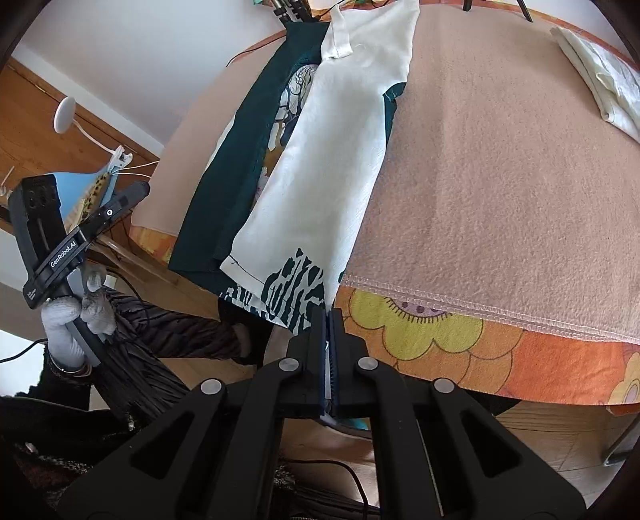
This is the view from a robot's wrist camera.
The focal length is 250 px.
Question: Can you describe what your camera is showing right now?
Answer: My black gripper is at the edge of a surface covered in layered cloths, with a white and dark green garment laid out on it, while a person in light gloves holds another black device on the left.

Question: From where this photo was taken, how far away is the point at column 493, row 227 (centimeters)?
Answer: 12.6

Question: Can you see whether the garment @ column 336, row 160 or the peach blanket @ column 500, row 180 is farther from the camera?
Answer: garment

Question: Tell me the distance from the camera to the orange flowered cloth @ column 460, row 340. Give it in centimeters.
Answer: 11.7

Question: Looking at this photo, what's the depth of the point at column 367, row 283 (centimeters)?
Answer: 15.3

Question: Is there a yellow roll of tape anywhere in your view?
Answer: No, I don't see a yellow roll of tape.

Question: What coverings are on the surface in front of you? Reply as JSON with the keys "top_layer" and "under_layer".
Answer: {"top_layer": "plain pinkish-beige blanket", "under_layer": "orange cloth with a floral pattern"}

